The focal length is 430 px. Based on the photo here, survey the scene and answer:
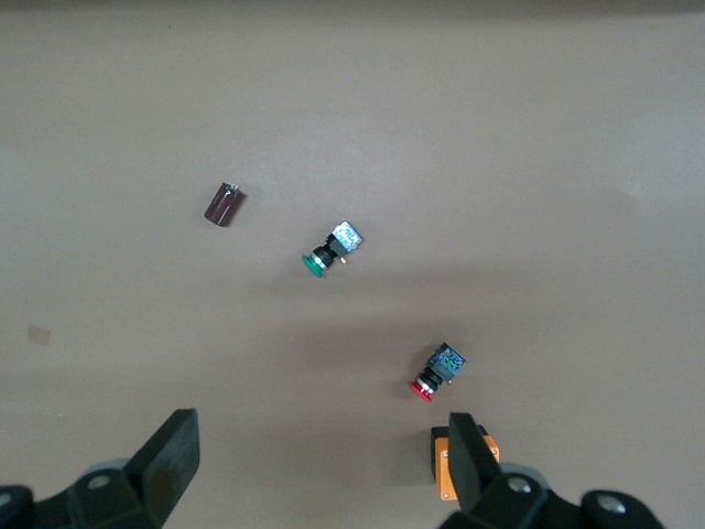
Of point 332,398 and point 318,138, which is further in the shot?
point 332,398

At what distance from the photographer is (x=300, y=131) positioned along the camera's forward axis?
21.95 inches

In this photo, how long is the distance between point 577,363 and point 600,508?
57.9 cm

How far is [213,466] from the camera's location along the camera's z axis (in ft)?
2.001

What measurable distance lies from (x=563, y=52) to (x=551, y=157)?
0.443 feet

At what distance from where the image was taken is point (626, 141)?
56.8 centimetres

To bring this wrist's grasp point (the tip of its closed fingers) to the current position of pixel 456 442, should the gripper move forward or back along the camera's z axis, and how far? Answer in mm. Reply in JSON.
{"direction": "back", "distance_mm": 27}

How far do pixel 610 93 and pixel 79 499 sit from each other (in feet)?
2.218

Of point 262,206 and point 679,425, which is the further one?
point 679,425

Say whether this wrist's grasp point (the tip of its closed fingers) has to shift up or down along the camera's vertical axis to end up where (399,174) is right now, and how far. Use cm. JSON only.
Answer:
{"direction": "up", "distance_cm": 18.1}

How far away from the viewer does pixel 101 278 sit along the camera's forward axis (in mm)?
575

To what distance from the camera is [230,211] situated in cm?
55.1

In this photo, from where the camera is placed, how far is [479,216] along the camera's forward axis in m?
0.576

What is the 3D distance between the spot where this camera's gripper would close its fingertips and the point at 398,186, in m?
0.443

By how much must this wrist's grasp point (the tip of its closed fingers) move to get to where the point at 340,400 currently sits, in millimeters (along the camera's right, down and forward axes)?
(-10, 130, 439)

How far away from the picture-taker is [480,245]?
1.905 ft

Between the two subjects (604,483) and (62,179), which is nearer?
(62,179)

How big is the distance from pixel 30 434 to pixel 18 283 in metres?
0.216

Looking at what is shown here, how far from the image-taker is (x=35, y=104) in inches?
21.51

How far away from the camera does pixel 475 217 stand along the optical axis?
57.6 cm

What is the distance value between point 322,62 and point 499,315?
0.414 m

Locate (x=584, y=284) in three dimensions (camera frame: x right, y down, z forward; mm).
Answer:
(319, 26, 590)

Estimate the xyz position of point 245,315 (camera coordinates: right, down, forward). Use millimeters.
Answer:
(-151, 68, 585)

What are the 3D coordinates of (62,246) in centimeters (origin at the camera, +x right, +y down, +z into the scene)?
(-39.4, -2.7, 56.8)

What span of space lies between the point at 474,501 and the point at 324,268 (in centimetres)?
44.8
